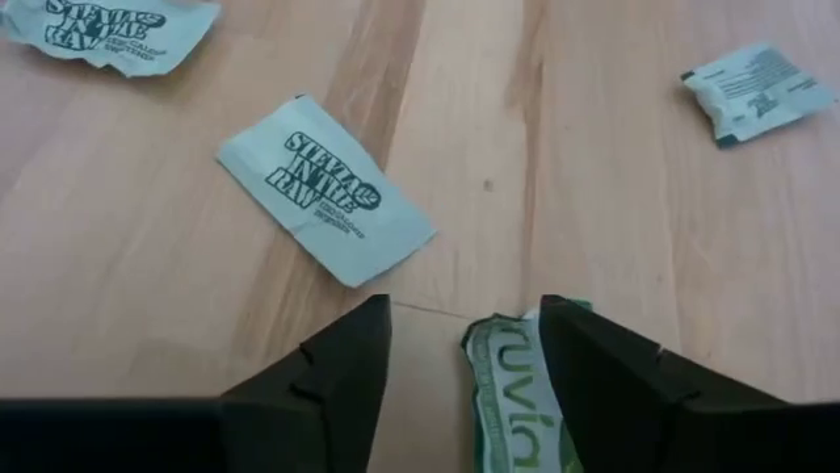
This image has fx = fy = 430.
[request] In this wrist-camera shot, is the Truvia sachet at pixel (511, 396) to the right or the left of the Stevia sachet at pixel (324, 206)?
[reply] right
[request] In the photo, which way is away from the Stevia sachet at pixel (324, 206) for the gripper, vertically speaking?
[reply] down
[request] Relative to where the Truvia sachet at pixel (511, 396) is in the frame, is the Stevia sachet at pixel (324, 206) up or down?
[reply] up
